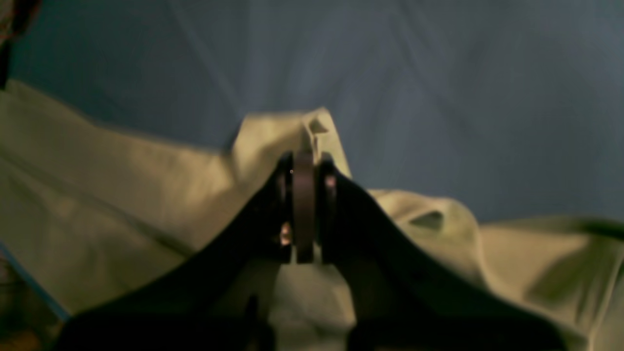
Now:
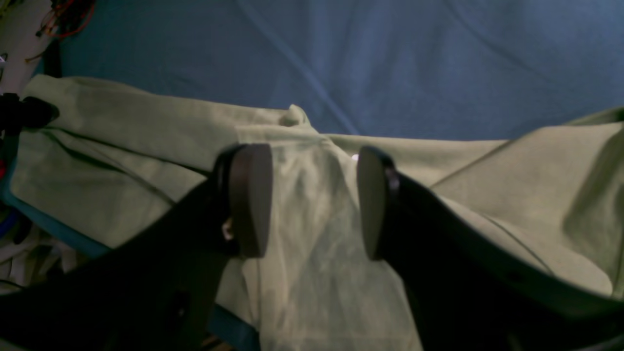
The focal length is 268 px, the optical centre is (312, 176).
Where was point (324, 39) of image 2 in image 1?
[254, 66]
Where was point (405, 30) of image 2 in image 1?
[344, 65]
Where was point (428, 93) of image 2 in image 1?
[362, 153]
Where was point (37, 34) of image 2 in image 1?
out of view
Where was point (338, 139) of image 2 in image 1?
hidden
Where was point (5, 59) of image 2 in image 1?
out of view
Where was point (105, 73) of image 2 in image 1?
[26, 79]
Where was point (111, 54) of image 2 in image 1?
[32, 56]
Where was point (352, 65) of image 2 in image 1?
[283, 105]
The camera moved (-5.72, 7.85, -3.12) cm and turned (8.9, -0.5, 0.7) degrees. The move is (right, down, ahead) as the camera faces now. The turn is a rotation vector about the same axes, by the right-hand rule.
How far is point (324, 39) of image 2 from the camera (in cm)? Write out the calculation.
In image 1: (254, 66)
Lens distortion: small
Corrected for the turn = (254, 66) rotated by (-8.9, 0.5, -0.7) degrees = (258, 113)
Parallax in y = 113 - 39 = 74 px
Pixels from centre = 113 - 176 = -63 px
Depth = (focal length * move down - pixels from centre * move ahead) / parallax = (268 * 7.85 - (-63) * (-3.12)) / 74 = (2103.8 - 196.56) / 74 = 1907.24 / 74 = 25.8 cm
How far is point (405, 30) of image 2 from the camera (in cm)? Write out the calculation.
In image 1: (344, 65)
Lens distortion: small
Corrected for the turn = (344, 65) rotated by (-8.9, 0.5, -0.7) degrees = (344, 111)
Parallax in y = 111 - 30 = 81 px
Pixels from centre = 111 - 176 = -65 px
Depth = (focal length * move down - pixels from centre * move ahead) / parallax = (268 * 7.85 - (-65) * (-3.12)) / 81 = (2103.8 - 202.8) / 81 = 1901 / 81 = 23.5 cm
